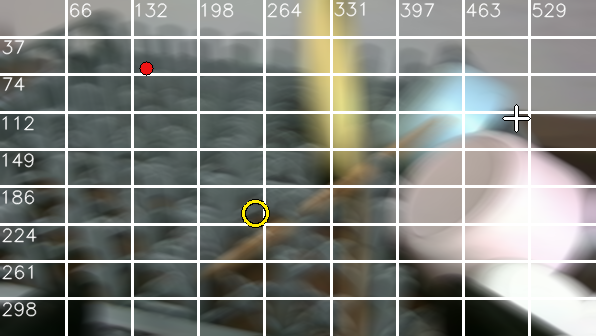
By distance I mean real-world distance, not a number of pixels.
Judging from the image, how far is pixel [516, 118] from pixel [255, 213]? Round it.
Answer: 43 centimeters
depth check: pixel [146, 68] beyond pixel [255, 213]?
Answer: Yep
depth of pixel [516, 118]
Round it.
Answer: 58 centimeters
